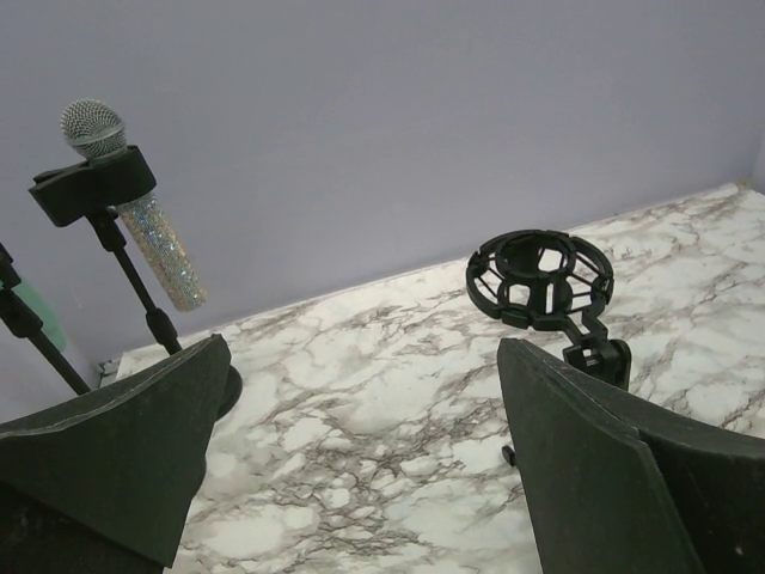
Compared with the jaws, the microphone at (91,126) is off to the left.
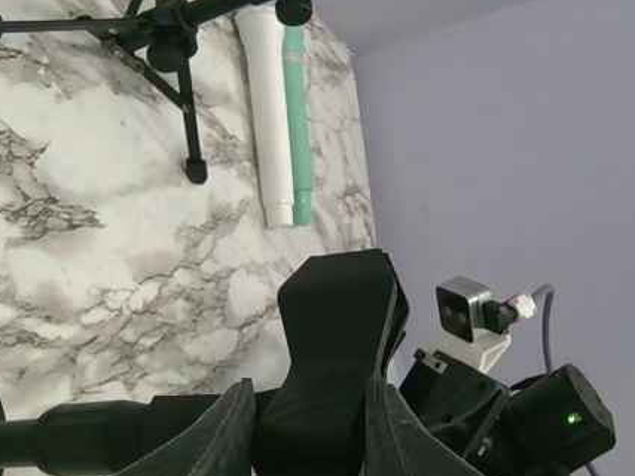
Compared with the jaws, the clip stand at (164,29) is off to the left.
